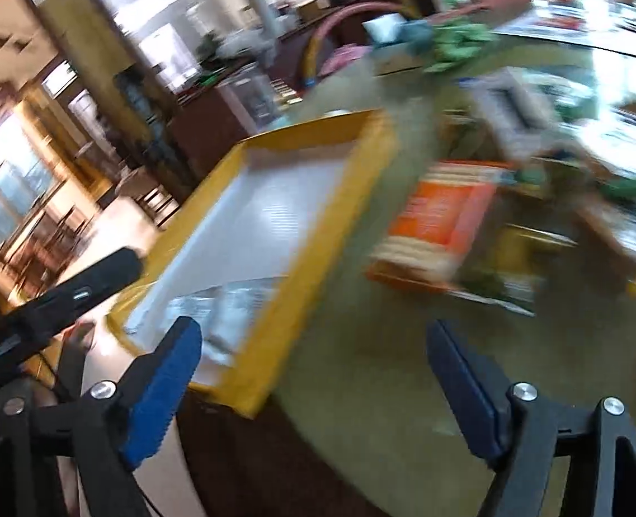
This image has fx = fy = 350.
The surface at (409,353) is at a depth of 0.225m.
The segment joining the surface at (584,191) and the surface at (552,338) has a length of 0.096m.
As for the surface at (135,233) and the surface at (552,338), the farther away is the surface at (135,233).
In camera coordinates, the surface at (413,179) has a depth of 0.335m.
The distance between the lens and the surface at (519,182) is 0.202m.
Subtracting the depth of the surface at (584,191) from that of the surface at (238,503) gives 0.030m.
